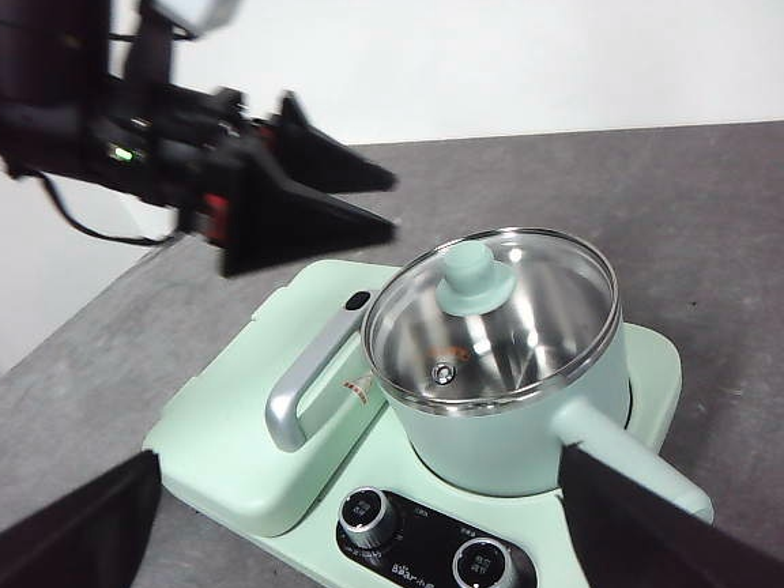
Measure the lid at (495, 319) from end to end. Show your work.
Real span ≈ 15.5 cm
Endpoints: (366, 353), (617, 288)
Apparent span = √((617 − 366)² + (353 − 288)²) = 259 px
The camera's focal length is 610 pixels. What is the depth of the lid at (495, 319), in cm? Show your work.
Distance = focal length × real span / apparent span = 610 × 15.5 / 259 = 36.5 cm
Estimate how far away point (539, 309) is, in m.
0.385
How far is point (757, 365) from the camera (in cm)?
44.2
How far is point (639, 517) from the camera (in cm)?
9.1
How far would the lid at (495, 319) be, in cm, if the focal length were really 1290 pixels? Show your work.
Distance = focal length × real span / apparent span = 1290 × 15.5 / 259 = 77.2 cm
